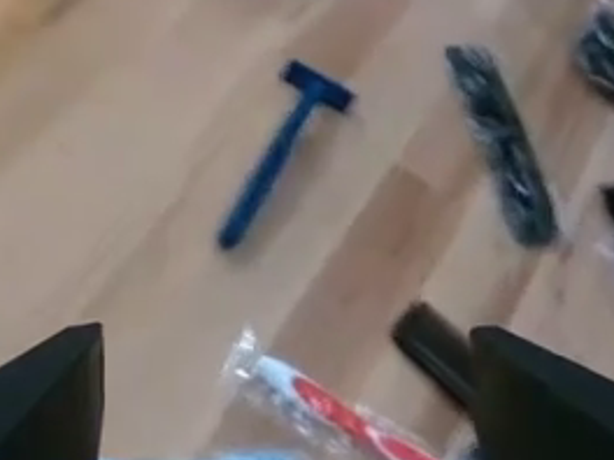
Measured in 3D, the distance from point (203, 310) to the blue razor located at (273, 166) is 8.0 cm.
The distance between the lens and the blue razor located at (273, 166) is 35.9 cm.
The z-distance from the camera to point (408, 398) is 33.4 cm.
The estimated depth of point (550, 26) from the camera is 48.8 cm.
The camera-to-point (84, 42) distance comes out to 36.9 cm.
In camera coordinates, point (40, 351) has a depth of 9.2 cm.
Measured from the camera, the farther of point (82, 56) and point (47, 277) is point (82, 56).
